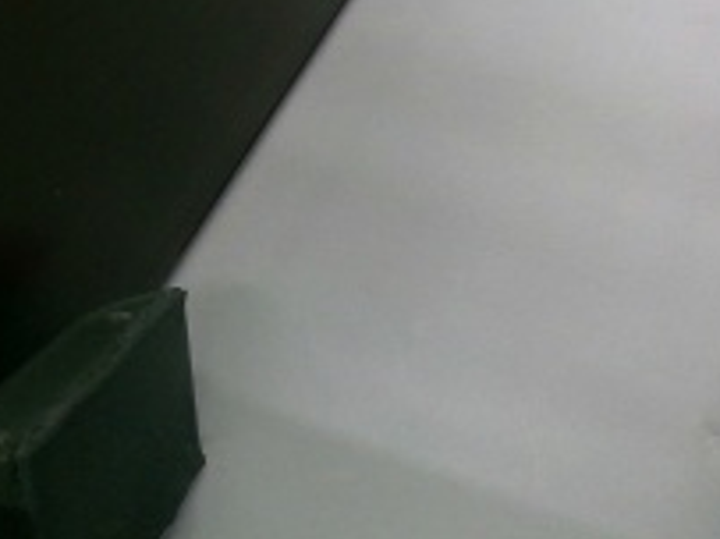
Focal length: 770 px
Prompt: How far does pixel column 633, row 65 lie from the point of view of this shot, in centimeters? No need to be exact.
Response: 17cm

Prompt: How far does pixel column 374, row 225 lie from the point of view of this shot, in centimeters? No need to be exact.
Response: 16cm

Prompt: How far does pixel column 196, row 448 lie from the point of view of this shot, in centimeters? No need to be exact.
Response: 14cm

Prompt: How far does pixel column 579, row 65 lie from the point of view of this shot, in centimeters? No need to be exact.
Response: 17cm

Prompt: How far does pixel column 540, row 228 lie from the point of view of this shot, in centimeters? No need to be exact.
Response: 16cm

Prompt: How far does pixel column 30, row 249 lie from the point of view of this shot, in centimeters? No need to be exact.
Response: 12cm

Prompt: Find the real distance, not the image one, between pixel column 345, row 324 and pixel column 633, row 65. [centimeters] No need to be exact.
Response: 9cm

